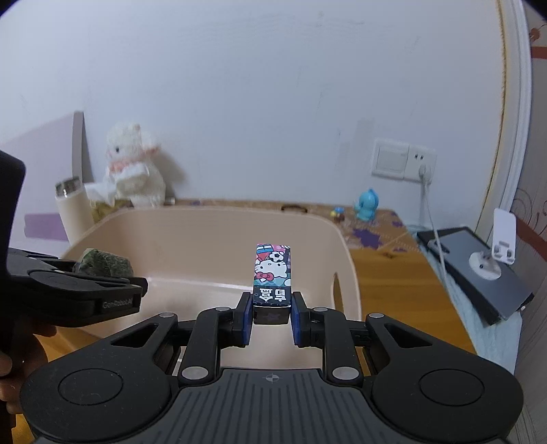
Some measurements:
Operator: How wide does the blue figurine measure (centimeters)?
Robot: 4.8cm
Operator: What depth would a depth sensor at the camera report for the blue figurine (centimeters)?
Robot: 52.4cm
